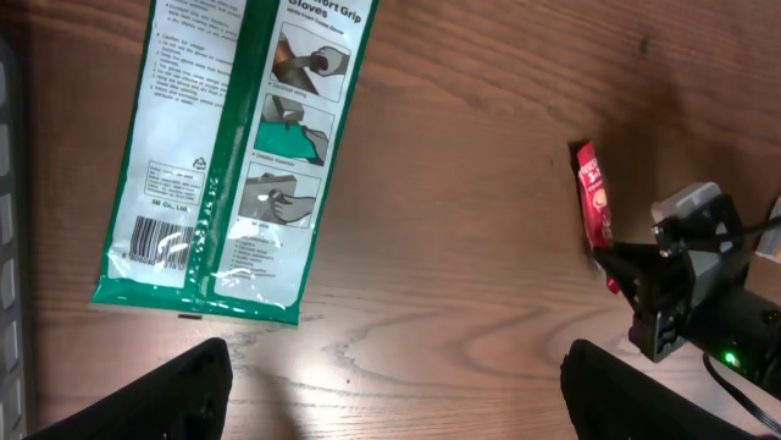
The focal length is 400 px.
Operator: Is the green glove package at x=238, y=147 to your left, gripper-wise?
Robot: Yep
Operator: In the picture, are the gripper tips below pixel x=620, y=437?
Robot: Nope.
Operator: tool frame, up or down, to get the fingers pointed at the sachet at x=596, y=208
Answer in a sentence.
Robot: It's down in the gripper's frame.
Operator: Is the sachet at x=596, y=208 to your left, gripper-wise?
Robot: Nope
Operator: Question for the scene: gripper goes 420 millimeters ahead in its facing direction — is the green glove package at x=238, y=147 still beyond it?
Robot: Nope
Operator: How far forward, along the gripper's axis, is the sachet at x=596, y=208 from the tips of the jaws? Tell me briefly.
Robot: The sachet at x=596, y=208: 266 millimeters.
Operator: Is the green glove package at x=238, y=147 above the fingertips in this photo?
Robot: Yep.
